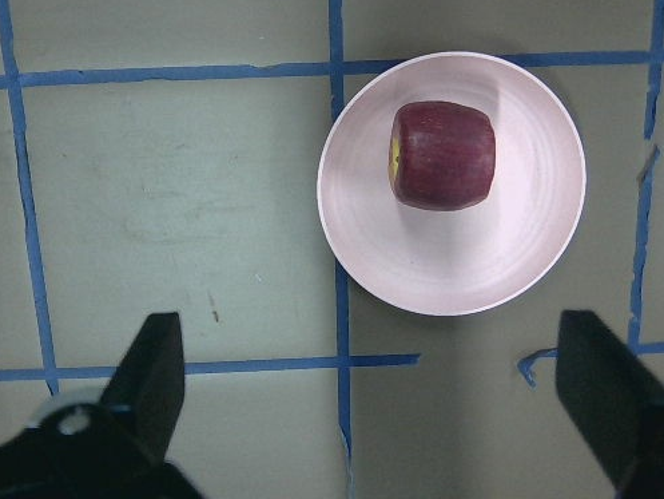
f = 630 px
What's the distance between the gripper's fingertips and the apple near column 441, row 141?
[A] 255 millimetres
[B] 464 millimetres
[A] 255 millimetres

